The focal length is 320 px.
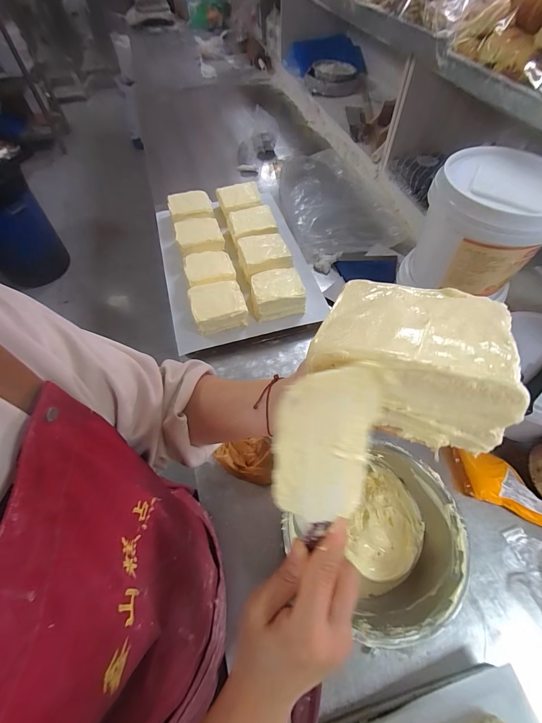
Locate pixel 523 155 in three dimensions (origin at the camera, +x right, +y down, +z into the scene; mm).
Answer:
(414, -336, 515)

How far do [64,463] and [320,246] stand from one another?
2.919 ft

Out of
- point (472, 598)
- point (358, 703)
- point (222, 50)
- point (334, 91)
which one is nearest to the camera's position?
point (358, 703)

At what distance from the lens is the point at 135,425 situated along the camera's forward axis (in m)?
0.34

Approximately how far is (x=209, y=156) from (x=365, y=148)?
0.58m

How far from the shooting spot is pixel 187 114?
1.45 m

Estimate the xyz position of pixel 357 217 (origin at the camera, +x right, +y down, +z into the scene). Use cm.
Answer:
(28.1, -46.9, 102.3)

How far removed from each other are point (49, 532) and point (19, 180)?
1893mm

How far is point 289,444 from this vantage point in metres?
0.21

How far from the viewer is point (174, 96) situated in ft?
4.80

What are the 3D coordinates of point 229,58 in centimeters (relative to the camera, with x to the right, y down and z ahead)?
(-22.8, -167.6, 174.1)

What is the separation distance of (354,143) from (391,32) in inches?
15.78

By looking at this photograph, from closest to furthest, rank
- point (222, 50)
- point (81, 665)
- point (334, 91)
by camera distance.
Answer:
point (81, 665), point (334, 91), point (222, 50)

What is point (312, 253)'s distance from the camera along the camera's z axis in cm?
95.2

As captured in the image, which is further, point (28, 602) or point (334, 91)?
point (334, 91)

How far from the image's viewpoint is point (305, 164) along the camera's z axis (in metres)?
1.19

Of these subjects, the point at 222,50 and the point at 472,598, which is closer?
the point at 472,598

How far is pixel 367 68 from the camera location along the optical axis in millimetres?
1409

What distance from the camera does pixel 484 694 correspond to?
42.3 cm

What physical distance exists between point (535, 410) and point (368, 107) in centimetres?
139.7

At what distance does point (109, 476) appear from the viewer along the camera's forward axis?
28.2 cm

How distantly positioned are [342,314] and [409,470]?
1.354ft

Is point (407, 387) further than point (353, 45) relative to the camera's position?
No
